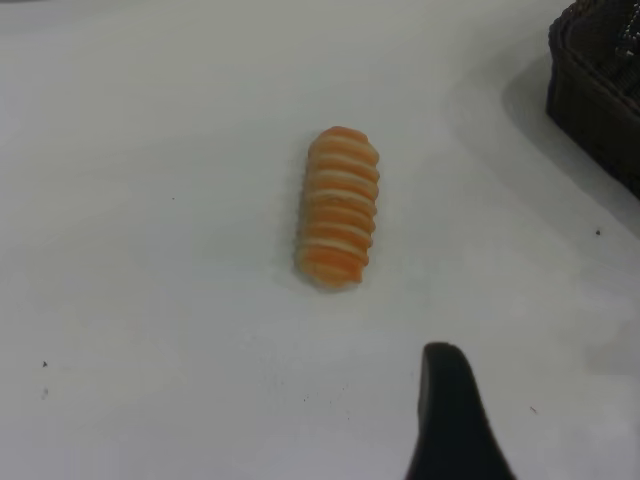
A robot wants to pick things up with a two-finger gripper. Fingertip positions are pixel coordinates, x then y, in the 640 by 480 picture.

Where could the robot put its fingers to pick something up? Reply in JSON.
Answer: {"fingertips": [[289, 203], [386, 217]]}

